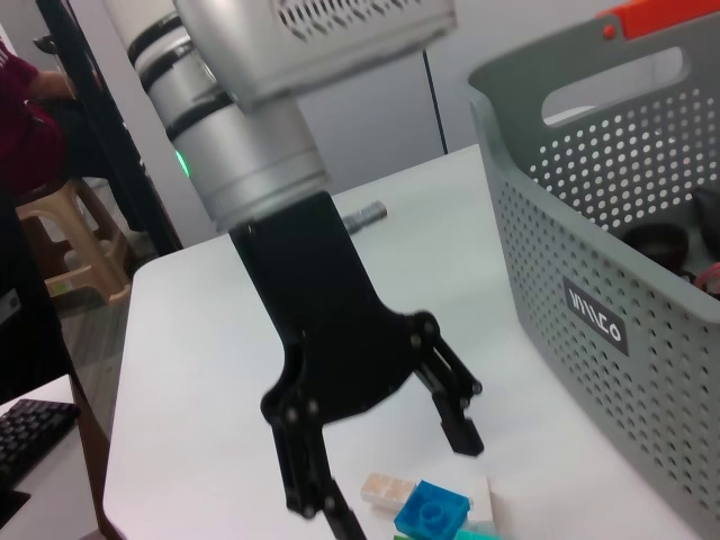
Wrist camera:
Identify whichever of point (269, 140) and point (601, 135) lies farther from the camera. Answer: Looks like point (601, 135).
Work out how far point (519, 504) is from the camera's viewpoint. [centimetres] Answer: 38.2 centimeters or so.
Can you tell how far point (599, 500) is from the camera (centimetres)? Answer: Looks like 37.0 centimeters.
